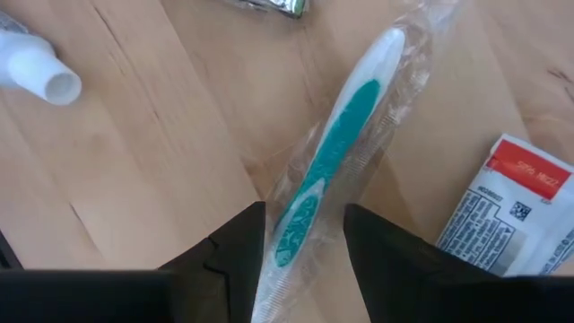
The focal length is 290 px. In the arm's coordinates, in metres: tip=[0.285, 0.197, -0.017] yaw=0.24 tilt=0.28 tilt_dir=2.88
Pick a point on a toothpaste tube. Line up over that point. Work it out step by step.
Toothpaste tube: pixel (515, 206)
Going straight down, the gripper lands at: (312, 212)
Gap right in the image ≈ 0.059 m
Gap up in the image ≈ 0.012 m
Image right, in the arm's axes = (cos(yaw), sin(yaw)) = (cos(0.24), sin(0.24)) = (0.971, 0.238)
Image up, in the arm's axes = (-sin(yaw), cos(yaw)) = (-0.238, 0.971)
Move = gap right * image right + gap up * image up = 0.059 * (0.971, 0.238) + 0.012 * (-0.238, 0.971) = (0.054, 0.026) m
New position = tip + move = (0.285, 0.197) + (0.054, 0.026) = (0.339, 0.223) m
Distance to move = sqrt(0.054^2 + 0.026^2) = 0.060 m
Already lined up (within 0.02 m)? 0.060 >= 0.02, so no
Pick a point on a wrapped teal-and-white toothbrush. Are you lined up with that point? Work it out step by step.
Wrapped teal-and-white toothbrush: pixel (336, 153)
Going straight down, the gripper lands at: (312, 212)
Gap right in the image ≈ 0.008 m
Gap up in the image ≈ 0.025 m
Image right, in the arm's axes = (cos(yaw), sin(yaw)) = (cos(0.24), sin(0.24)) = (0.971, 0.238)
Image up, in the arm's axes = (-sin(yaw), cos(yaw)) = (-0.238, 0.971)
Move = gap right * image right + gap up * image up = 0.008 * (0.971, 0.238) + 0.025 * (-0.238, 0.971) = (0.002, 0.026) m
New position = tip + move = (0.285, 0.197) + (0.002, 0.026) = (0.287, 0.223) m
Distance to move = sqrt(0.002^2 + 0.026^2) = 0.026 m
Lined up (within 0.02 m)? 0.026 >= 0.02, so no
